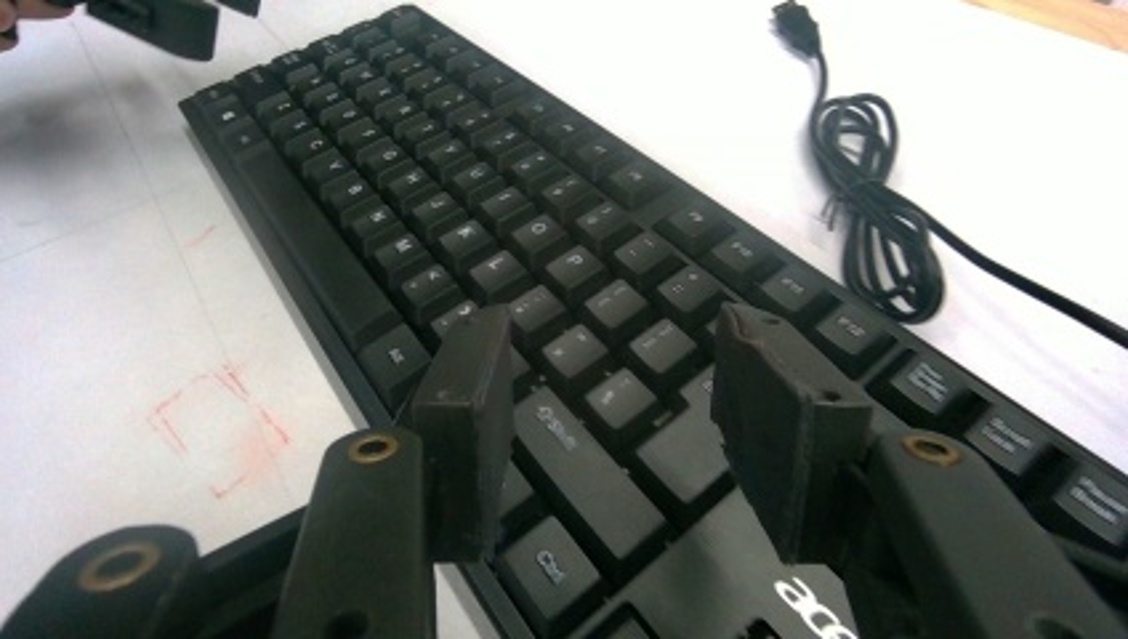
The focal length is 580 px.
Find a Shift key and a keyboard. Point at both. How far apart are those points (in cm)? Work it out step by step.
Shift key: at (613, 520), depth ≈ 12.8 cm
Keyboard: at (440, 195), depth ≈ 20.0 cm
Difference in the image plane ≈ 10.2 cm
Depth difference = 20.0 - 12.8 = 7.2 cm
Total distance = √(difference in the image plane² + depth difference²) = √(10.2² + 7.2²) = 12.5 cm
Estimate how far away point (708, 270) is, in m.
0.17
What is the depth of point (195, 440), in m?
0.17
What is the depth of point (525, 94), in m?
0.24
